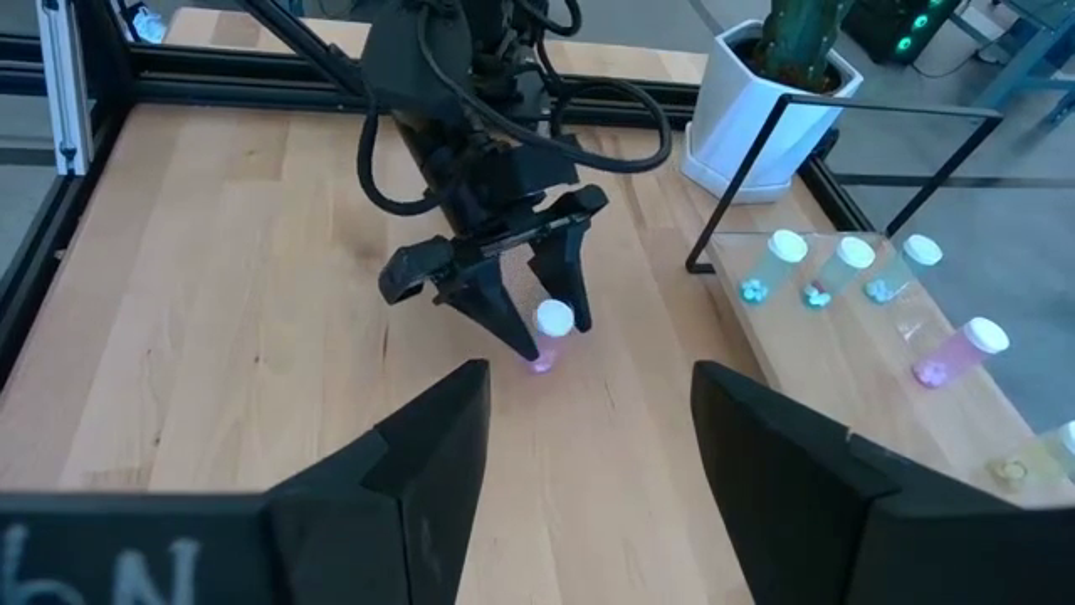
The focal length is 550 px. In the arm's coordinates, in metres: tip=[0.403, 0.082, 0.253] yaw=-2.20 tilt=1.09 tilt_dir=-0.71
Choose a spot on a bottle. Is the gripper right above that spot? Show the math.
Bottle: pixel (550, 330)
Spot straight below the gripper: below the picture
Offset right in the picture ~ 0.028 m
Offset up in the picture ~ 0.170 m
Picture right, in the arm's axes = (cos(yaw), sin(yaw)) = (cos(-2.20), sin(-2.20)) = (-0.589, -0.808)
Picture up, in the arm's axes = (-sin(yaw), cos(yaw)) = (0.808, -0.589)
Move = offset right * picture right + offset up * picture up = 0.028 * (-0.589, -0.808) + 0.170 * (0.808, -0.589) = (0.121, -0.123) m
New position = tip + move = (0.403, 0.082) + (0.121, -0.123) = (0.524, -0.041) m
Length of the move = sqrt(0.121**2 + (-0.123)**2) = 0.173 m
Lined up (within 0.02 m)? 0.173 >= 0.02, so no
